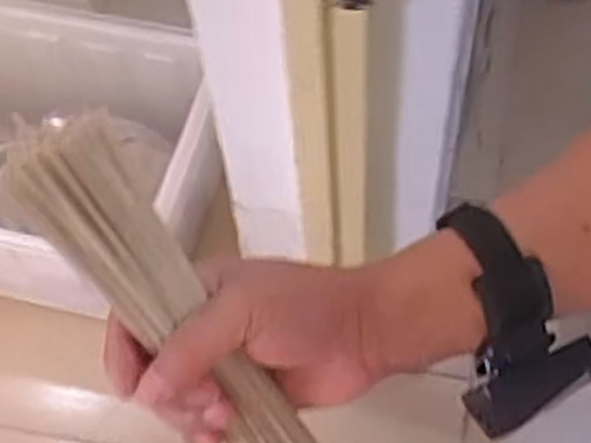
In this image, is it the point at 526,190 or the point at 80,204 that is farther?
the point at 526,190

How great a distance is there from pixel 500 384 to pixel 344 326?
9.2 centimetres

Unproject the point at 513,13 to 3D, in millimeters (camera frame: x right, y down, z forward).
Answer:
(469, -442, 2017)

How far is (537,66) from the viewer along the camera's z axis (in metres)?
2.092

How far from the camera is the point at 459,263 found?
452 millimetres

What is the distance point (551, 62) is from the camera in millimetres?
2110

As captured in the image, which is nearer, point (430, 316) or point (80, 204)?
point (80, 204)

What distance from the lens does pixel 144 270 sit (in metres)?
0.426

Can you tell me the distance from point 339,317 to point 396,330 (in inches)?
1.25

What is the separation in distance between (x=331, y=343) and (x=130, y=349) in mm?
95

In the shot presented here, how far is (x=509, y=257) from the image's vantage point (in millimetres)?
456

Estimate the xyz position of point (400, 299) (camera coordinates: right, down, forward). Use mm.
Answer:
(51, 38, 448)

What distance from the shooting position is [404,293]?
0.447 meters

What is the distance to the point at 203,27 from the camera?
3.562 ft

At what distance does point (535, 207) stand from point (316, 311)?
0.401ft

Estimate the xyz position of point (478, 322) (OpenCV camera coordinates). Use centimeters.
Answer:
(9.1, 5.0, 45.5)

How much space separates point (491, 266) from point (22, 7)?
4.522 feet

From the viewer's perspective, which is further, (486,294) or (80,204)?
(486,294)

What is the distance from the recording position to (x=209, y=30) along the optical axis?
3.594 feet

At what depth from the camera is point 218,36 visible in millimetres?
1100

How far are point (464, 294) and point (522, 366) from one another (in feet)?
0.186
